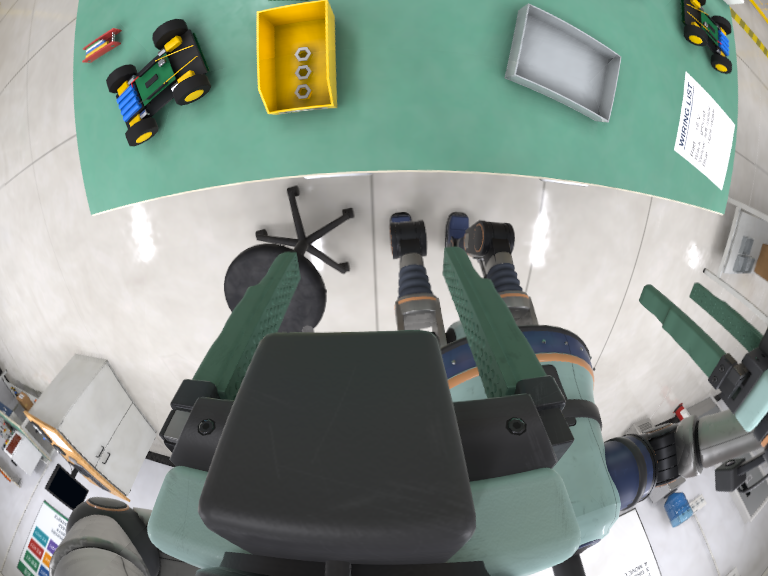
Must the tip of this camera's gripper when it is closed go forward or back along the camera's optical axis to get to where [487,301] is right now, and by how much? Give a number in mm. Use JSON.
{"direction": "back", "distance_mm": 54}

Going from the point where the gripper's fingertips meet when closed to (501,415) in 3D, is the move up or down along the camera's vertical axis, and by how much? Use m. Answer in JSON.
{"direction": "down", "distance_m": 0.041}

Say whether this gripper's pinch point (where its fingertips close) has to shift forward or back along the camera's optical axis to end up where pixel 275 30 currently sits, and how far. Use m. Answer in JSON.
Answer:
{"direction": "forward", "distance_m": 0.171}

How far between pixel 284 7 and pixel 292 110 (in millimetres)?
162

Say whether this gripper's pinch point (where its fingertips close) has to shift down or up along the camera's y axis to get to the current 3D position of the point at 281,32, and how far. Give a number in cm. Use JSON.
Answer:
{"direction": "up", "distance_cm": 38.7}

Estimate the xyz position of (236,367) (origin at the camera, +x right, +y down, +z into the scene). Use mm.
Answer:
(-47, 25, 87)

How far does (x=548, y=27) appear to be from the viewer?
328 millimetres

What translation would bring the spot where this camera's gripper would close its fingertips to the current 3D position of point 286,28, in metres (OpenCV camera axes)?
(-0.145, -0.393, 0.171)

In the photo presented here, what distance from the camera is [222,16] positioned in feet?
1.029

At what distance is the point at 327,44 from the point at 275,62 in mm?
120

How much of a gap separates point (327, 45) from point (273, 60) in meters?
0.116

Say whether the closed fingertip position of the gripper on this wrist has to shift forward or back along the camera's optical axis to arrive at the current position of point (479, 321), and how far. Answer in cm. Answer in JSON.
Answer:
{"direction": "back", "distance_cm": 6.3}

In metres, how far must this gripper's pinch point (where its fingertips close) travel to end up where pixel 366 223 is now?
1.195

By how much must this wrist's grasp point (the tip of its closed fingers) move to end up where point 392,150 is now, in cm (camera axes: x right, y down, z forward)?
(2.1, -20.4, 28.3)

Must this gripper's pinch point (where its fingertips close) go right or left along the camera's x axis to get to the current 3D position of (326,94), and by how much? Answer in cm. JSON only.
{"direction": "left", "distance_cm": 8.1}

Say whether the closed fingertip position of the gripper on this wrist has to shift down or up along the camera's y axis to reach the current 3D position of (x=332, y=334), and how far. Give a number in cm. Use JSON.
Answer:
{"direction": "down", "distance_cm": 2.2}

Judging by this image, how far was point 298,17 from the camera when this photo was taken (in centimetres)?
31.6

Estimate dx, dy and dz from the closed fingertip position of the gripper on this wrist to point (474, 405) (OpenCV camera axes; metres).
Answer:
(0.027, 0.040, -0.107)

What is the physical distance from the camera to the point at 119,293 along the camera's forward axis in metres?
1.477

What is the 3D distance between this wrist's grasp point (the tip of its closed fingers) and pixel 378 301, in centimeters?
136.3
